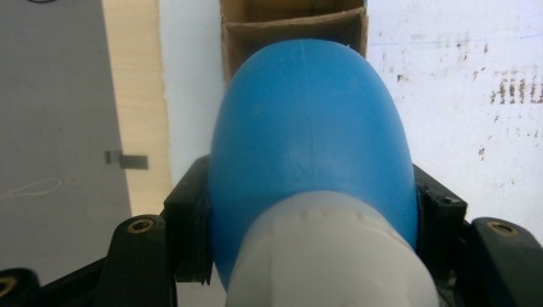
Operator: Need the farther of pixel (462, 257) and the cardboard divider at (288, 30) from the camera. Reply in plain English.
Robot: The cardboard divider at (288, 30), I'd say.
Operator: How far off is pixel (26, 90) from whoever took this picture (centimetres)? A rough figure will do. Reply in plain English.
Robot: Around 105 cm.
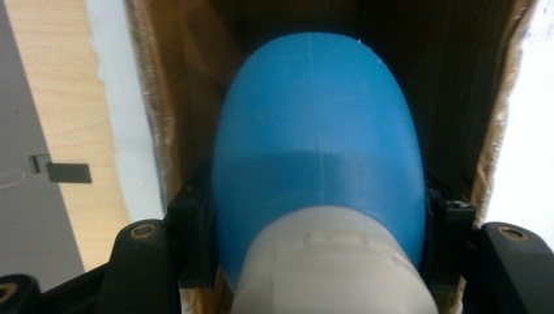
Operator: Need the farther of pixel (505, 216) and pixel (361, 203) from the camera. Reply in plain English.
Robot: Pixel (505, 216), I'd say.
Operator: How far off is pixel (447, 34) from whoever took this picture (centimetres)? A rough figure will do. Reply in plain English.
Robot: Around 10 cm.
